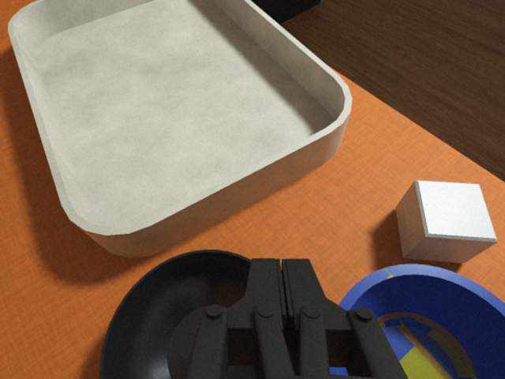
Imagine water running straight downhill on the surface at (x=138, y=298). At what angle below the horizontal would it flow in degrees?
72
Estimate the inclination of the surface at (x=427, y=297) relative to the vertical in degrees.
29
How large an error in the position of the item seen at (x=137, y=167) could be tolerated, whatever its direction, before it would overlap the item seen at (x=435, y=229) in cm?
5.2
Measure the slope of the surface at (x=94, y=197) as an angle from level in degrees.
0
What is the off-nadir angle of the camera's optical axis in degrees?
32
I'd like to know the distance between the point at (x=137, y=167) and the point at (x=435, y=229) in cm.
18.3
